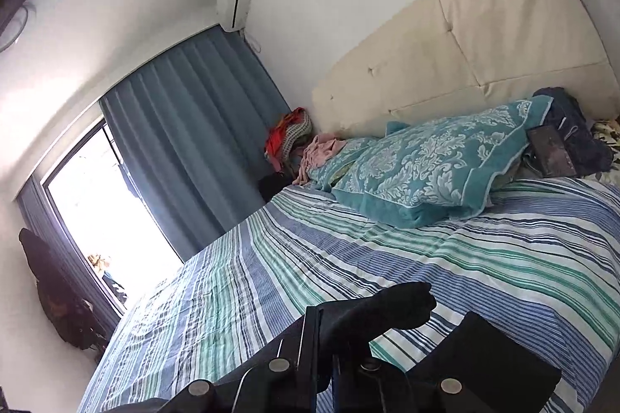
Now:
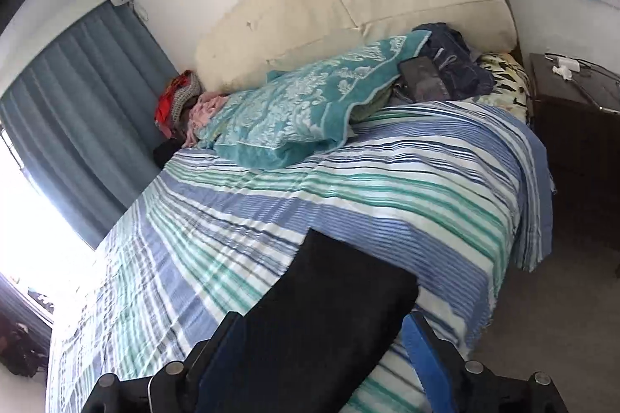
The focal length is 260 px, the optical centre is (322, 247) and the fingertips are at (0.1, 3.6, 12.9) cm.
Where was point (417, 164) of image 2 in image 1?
[558, 248]
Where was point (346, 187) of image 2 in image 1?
[488, 262]
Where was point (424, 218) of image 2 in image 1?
[565, 305]
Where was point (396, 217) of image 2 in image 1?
[542, 303]
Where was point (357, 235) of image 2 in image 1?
[502, 315]
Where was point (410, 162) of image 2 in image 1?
[551, 244]
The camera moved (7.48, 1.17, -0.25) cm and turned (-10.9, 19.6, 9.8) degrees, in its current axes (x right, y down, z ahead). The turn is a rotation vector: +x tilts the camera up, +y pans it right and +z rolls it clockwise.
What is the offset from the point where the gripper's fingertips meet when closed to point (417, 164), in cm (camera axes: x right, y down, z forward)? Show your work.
Match in image 1: (558, 248)
Lens distortion: too large to triangulate
Depth ≈ 29.4 cm
Right of the camera ≈ 11.9 cm
Down from the camera ≈ -10.2 cm
Offset = (right, down, depth) - fingertips = (11.9, -10.2, 29.4) - (0.1, 3.6, 12.9) = (11.8, -13.8, 16.5) cm
Between the fingers? no
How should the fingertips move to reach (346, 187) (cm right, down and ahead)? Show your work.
Match in image 1: (488, 262)
Lens distortion: too large to triangulate
Depth ≈ 35.4 cm
Right of the camera ≈ 3.4 cm
Down from the camera ≈ -8.4 cm
Offset = (right, down, depth) - fingertips = (3.4, -8.4, 35.4) - (0.1, 3.6, 12.9) = (3.3, -12.0, 22.5) cm
Between the fingers? no
